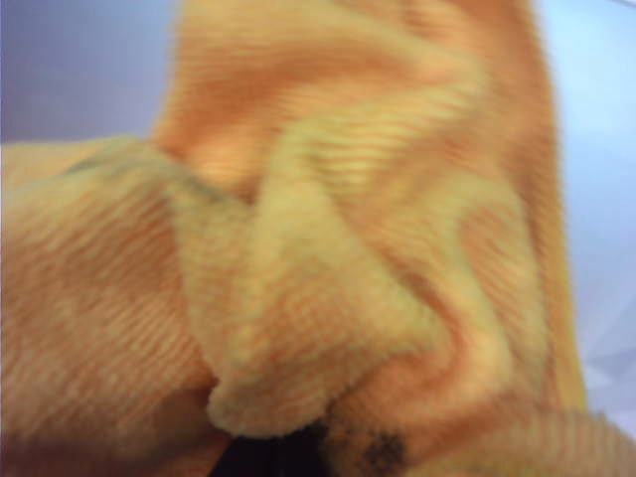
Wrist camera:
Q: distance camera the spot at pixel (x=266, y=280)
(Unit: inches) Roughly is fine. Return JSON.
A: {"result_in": 3}
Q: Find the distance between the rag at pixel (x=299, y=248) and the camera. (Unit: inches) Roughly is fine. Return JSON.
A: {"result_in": 3}
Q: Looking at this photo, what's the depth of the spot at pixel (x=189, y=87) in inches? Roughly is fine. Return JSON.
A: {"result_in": 4}
